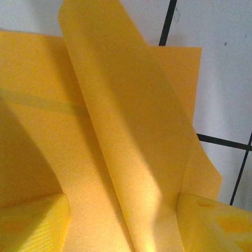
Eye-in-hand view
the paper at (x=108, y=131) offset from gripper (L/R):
left: 5 millimetres
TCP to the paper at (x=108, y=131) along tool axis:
9 millimetres
